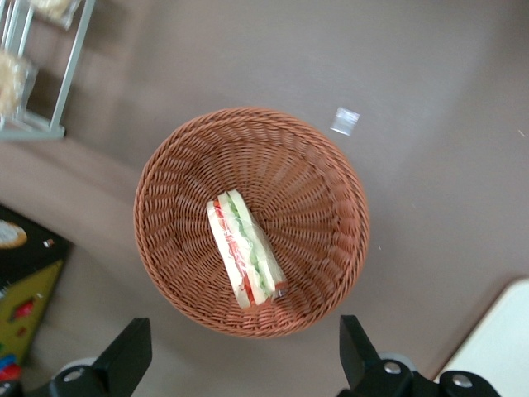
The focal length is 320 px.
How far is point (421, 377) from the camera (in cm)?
10.3
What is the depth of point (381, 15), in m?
0.39
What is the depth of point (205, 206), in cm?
43.3
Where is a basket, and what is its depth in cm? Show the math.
Position in the image: (166, 165)
Edges: (134, 222), (368, 222)
Apparent size = 368 - 134 = 234 px
Real size ~ 29.1 cm
Depth = focal length * real size / apparent size = 320 * 29.1 / 234 = 39.8 cm
